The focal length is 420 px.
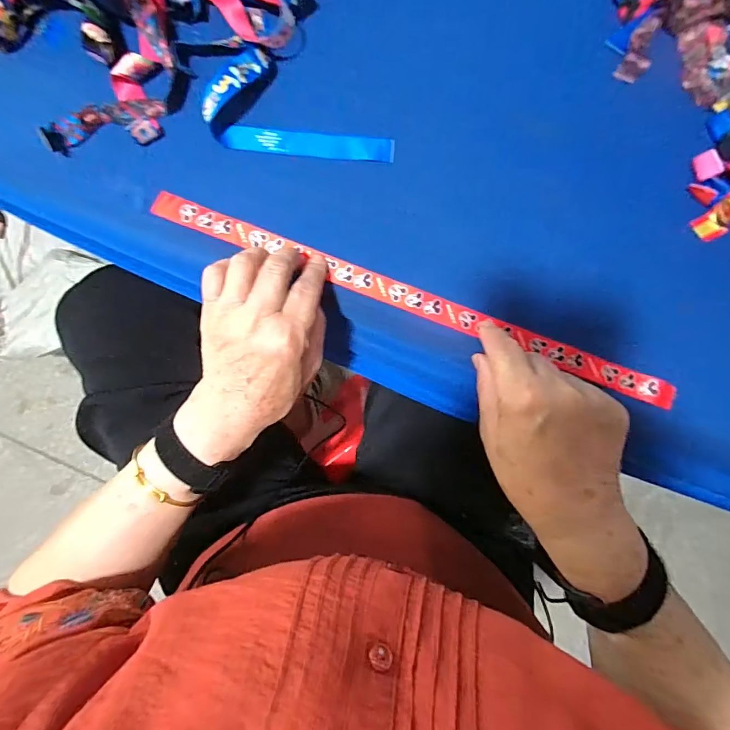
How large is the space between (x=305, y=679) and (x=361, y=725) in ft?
0.108

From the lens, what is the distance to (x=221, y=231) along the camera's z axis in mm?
342

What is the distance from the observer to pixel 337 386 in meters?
0.909

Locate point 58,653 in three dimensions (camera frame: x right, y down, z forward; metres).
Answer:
(-0.160, 0.150, 0.225)

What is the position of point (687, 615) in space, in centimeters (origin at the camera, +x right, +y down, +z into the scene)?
(20.8, 16.1, 28.9)

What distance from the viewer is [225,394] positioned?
11.89 inches

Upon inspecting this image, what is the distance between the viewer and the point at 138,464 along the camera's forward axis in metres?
0.318

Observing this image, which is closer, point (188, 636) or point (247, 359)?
point (188, 636)

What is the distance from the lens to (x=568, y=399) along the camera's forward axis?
26.6cm

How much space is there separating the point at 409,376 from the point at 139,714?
29.6cm

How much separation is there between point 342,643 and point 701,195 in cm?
43.1

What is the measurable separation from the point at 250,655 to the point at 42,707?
0.097 m

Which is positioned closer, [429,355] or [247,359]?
[247,359]

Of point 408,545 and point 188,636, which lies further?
point 408,545

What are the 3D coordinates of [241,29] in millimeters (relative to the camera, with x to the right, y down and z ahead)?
(-101, -273, 323)

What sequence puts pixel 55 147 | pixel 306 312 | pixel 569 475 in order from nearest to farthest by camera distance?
pixel 569 475, pixel 306 312, pixel 55 147

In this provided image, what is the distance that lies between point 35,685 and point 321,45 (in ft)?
1.544

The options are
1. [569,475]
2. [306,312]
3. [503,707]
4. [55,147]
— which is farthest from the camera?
[55,147]

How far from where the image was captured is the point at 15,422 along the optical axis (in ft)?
3.499

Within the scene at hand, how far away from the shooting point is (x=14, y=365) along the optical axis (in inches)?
39.95

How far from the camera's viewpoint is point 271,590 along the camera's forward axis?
0.247 m

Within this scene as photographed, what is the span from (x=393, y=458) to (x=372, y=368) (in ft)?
0.437

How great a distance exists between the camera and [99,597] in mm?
290
